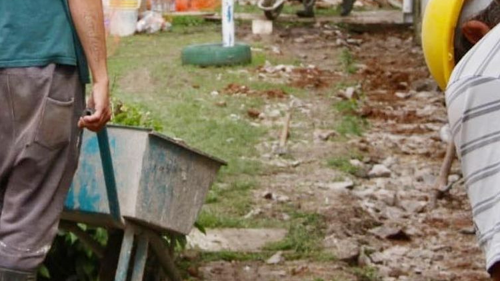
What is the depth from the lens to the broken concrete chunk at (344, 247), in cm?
588.3
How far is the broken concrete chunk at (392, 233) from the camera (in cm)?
627.3
